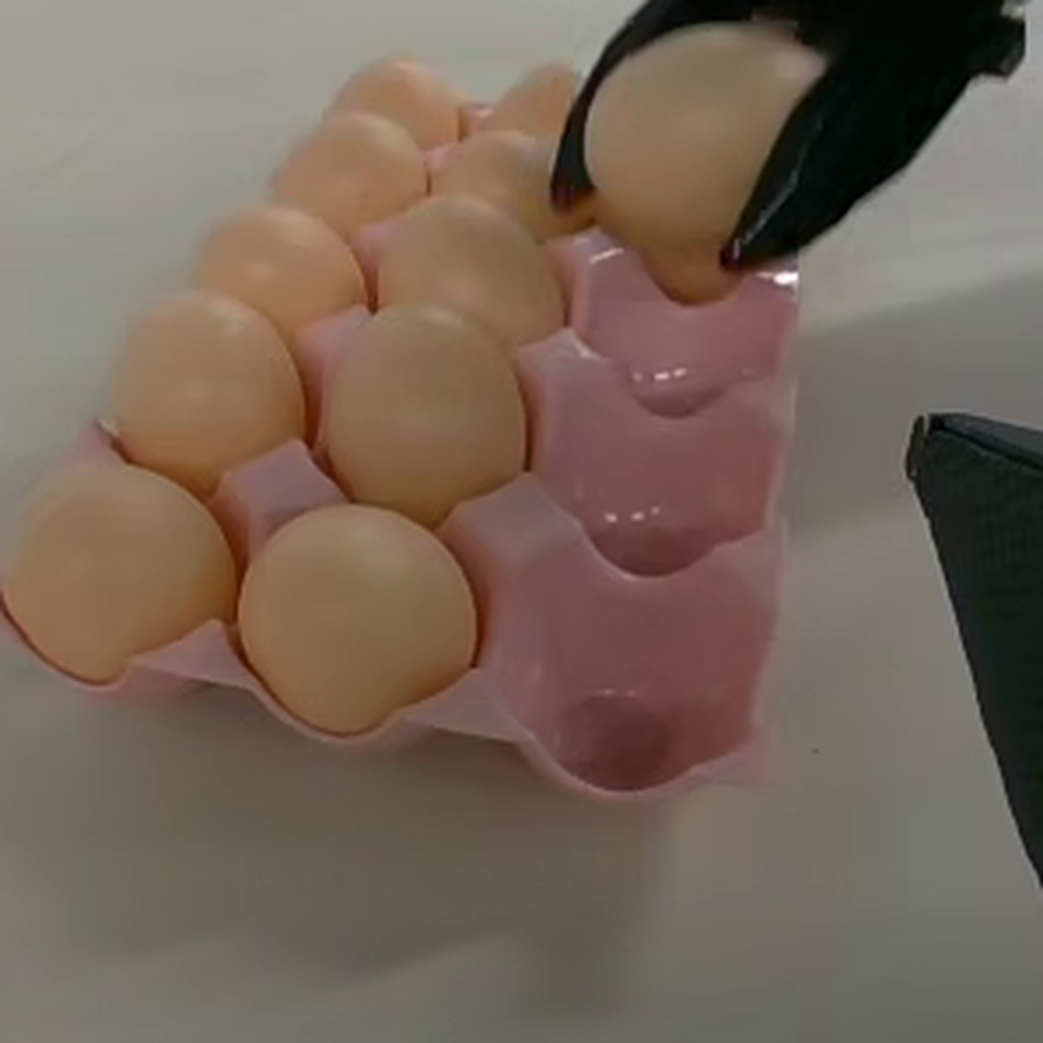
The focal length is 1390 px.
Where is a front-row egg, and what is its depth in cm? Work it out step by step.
Position in the image: (120, 565)
Endpoints: (11, 617), (205, 511)
Apparent size = sqrt((205 - 11)^2 + (617 - 511)^2) = 221 px
True size ≈ 3.7 cm
Depth = focal length * true size / apparent size = 1390 * 3.7 / 221 = 23.3 cm
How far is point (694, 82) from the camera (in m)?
0.269
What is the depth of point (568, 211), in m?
0.305
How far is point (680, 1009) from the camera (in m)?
0.190
